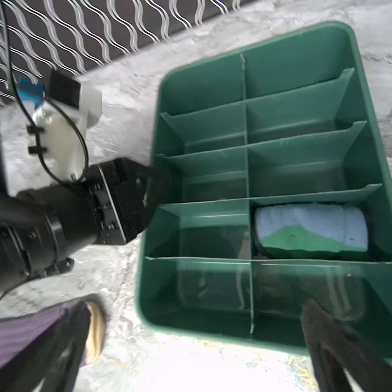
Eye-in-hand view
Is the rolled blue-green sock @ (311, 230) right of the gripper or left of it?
Right
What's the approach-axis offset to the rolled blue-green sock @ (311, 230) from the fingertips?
Roughly 10.4 cm
